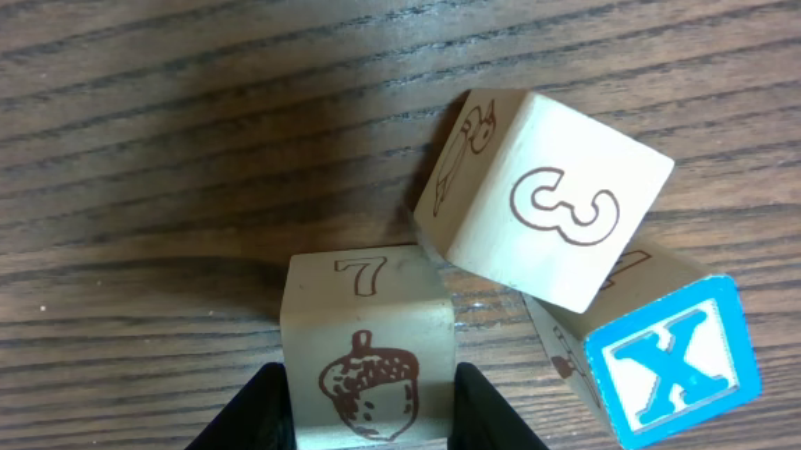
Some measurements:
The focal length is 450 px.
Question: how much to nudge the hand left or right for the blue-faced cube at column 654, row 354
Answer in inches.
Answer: right: 2.2 inches

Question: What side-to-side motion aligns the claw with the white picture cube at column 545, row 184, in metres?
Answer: right: 0.031 metres

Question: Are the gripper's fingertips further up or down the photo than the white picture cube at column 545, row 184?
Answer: down

